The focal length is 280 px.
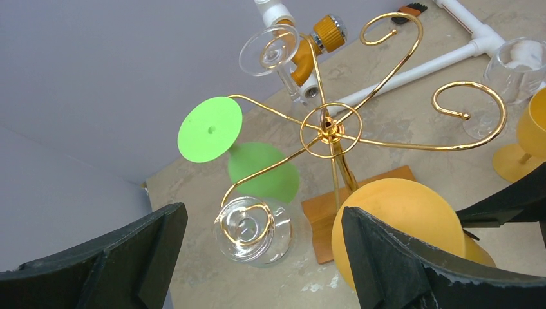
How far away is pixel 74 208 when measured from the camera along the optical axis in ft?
1.742

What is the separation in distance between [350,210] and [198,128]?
8.02 inches

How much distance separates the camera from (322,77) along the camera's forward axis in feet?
2.255

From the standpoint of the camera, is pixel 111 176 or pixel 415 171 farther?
pixel 111 176

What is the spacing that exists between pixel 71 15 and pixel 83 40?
42mm

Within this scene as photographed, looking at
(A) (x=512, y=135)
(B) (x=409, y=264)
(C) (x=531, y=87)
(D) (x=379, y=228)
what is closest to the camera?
(B) (x=409, y=264)

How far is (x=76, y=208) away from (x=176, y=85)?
314 millimetres

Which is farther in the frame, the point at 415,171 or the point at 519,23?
the point at 519,23

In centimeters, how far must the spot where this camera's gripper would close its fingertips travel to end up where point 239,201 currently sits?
9.5

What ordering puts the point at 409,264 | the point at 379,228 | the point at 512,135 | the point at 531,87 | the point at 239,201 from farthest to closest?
the point at 512,135, the point at 531,87, the point at 239,201, the point at 379,228, the point at 409,264

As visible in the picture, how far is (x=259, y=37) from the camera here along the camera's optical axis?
0.305 metres

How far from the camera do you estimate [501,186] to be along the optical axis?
45.9 centimetres

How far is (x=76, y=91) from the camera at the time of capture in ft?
1.682

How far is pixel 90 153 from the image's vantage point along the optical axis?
622 millimetres

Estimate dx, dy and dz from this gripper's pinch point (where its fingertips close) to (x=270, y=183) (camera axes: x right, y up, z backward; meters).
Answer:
(0.000, -0.011, -0.196)

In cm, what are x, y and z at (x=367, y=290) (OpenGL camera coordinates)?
(3.4, -5.1, -10.4)

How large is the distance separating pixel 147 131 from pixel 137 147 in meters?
0.054

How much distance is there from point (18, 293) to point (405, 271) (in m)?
0.086

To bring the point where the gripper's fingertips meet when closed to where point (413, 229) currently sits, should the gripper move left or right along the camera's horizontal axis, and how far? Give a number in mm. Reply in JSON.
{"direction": "right", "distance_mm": 82}

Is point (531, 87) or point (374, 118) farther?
point (374, 118)

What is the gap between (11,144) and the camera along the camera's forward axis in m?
0.494

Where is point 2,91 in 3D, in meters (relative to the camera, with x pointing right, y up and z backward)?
(-0.461, 0.107, -0.462)

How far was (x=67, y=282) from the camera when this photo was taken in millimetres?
63

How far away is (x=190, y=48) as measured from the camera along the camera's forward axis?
54.9 centimetres

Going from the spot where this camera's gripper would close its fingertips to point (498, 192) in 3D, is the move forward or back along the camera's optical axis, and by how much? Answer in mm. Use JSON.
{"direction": "forward", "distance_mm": 67}

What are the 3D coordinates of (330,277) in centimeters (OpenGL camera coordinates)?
(9.7, -21.8, -49.3)

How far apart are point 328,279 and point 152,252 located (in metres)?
0.451
